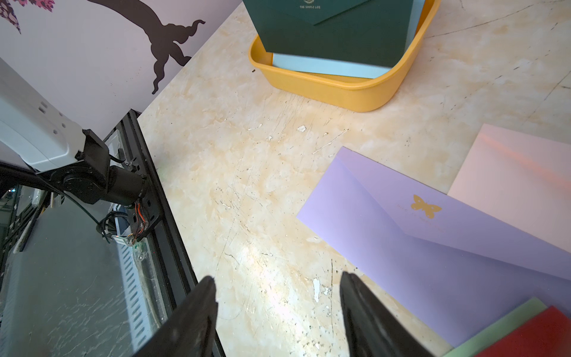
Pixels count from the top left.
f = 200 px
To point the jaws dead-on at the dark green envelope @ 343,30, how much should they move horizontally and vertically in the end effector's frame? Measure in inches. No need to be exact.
Move 3in right and 5in up.
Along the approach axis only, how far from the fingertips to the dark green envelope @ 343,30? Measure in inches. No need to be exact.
The dark green envelope @ 343,30: 9in.
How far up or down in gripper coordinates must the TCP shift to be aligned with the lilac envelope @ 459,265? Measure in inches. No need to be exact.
You'd move 3in down.
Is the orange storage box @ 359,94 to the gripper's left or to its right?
Going by the photo, right.
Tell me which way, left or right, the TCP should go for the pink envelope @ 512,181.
right
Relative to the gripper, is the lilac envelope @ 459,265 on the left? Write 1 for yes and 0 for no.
0
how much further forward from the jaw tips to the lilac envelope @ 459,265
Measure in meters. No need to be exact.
It's 0.07m.
